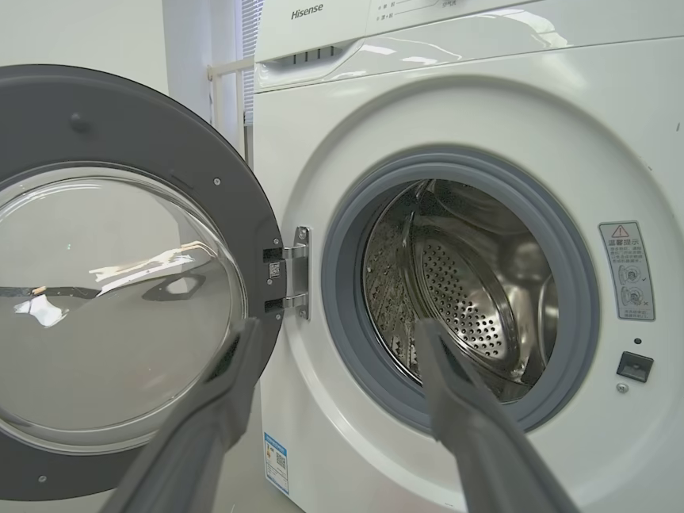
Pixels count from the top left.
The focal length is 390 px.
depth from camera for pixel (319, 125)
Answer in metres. 0.52 metres
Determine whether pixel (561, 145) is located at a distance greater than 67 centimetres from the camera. no
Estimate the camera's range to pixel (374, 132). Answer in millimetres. 478 millimetres
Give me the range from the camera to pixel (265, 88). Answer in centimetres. 59 centimetres
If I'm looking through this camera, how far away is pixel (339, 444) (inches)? 22 inches
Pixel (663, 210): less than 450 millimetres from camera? yes
